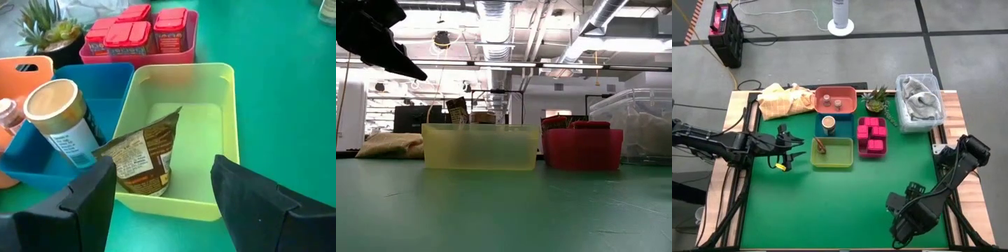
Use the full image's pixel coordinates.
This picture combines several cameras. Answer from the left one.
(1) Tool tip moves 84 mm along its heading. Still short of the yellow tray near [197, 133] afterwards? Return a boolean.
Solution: True
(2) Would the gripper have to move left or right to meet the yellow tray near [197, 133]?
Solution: Right, as far as I can tell.
